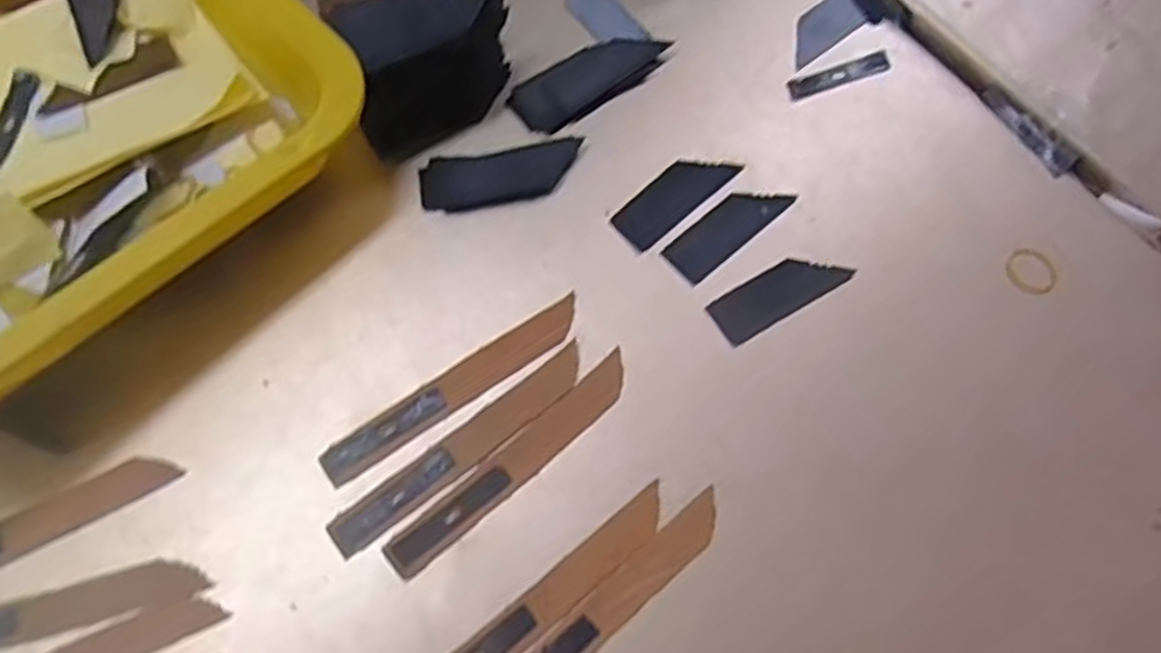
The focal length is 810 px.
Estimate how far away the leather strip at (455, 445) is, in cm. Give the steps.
Edge pixels: (334, 544), (578, 361)
Physical size: about 12.6 cm
Size in the image = sqrt((578 - 334)^2 + (544 - 361)^2) = 305 px
Depth = focal length * physical size / size in the image = 810 * 12.6 / 305 = 33.5 cm
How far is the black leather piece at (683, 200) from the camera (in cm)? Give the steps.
Edge pixels: (638, 251), (739, 165)
Physical size: about 6.2 cm
Size in the image = sqrt((739 - 638)^2 + (251 - 165)^2) = 133 px
Depth = focal length * physical size / size in the image = 810 * 6.2 / 133 = 37.8 cm
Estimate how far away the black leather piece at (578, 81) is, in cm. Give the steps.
Edge pixels: (524, 124), (671, 42)
Physical size: about 8.3 cm
Size in the image = sqrt((671 - 524)^2 + (124 - 42)^2) = 168 px
Depth = focal length * physical size / size in the image = 810 * 8.3 / 168 = 40.0 cm
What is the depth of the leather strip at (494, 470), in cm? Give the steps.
Edge pixels: (391, 567), (623, 371)
Physical size: about 12.5 cm
Size in the image = sqrt((623 - 391)^2 + (567 - 371)^2) = 304 px
Depth = focal length * physical size / size in the image = 810 * 12.5 / 304 = 33.3 cm
